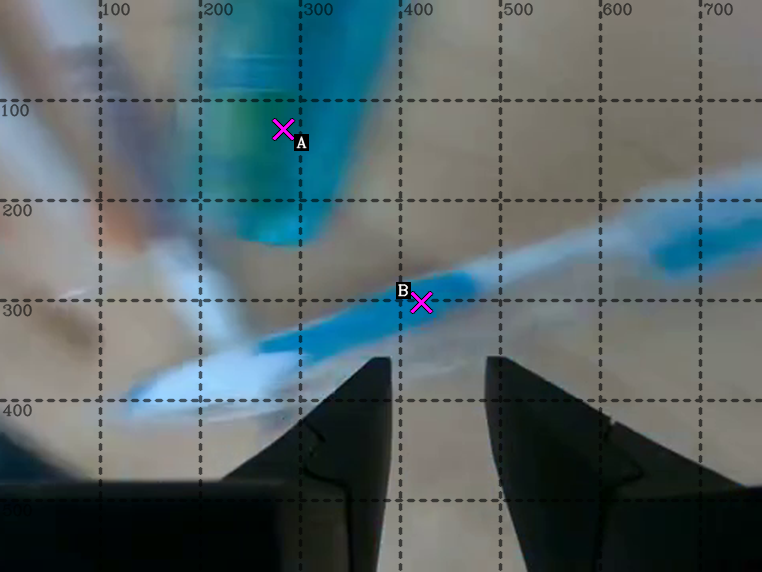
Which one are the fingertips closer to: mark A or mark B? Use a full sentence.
Between mark A and mark B, the end effector is closest to mark B.
